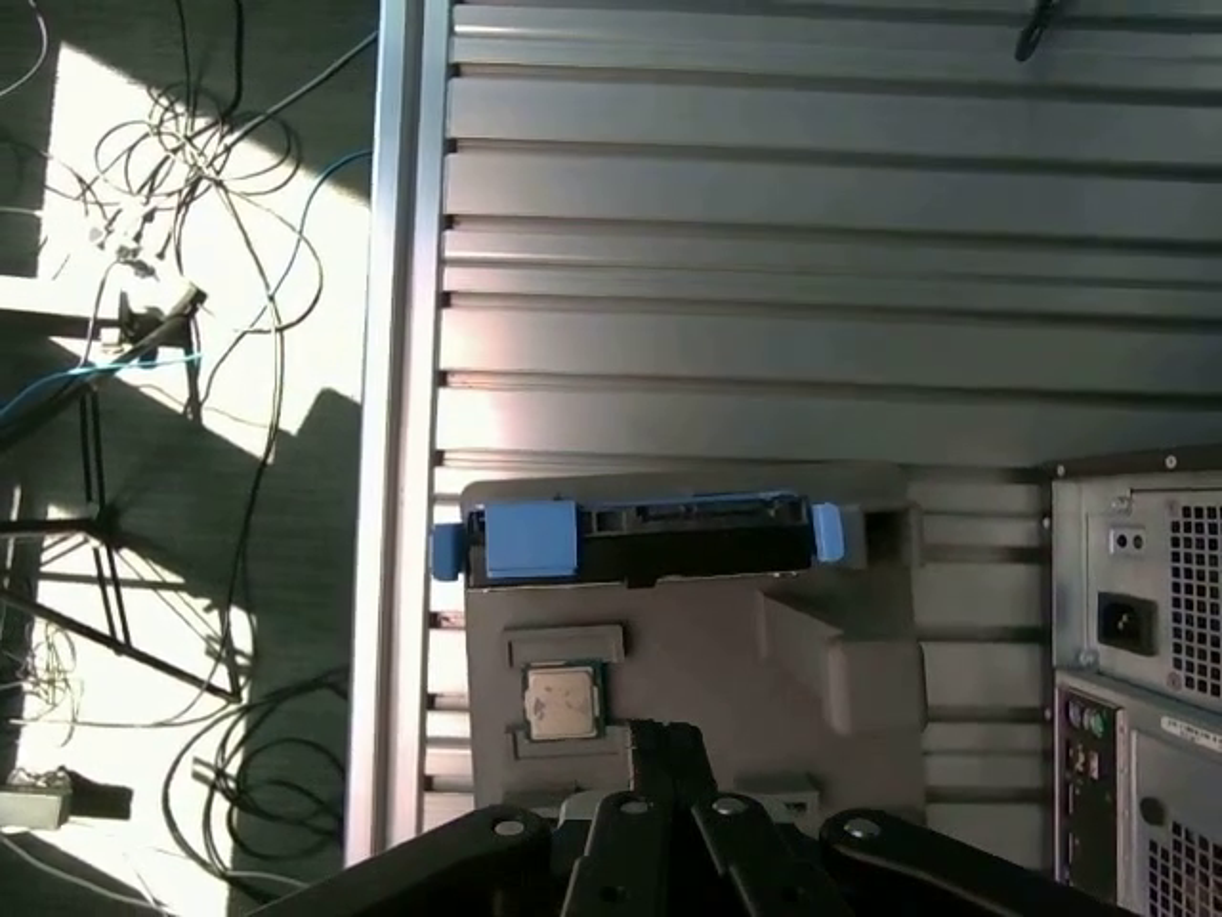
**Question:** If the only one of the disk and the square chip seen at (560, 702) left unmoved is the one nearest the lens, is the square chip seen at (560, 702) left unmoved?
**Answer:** no

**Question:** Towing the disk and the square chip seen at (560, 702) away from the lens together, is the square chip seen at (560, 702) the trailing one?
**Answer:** no

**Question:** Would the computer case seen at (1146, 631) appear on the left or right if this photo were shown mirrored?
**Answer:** left

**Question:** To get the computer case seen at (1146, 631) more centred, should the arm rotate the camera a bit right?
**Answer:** yes

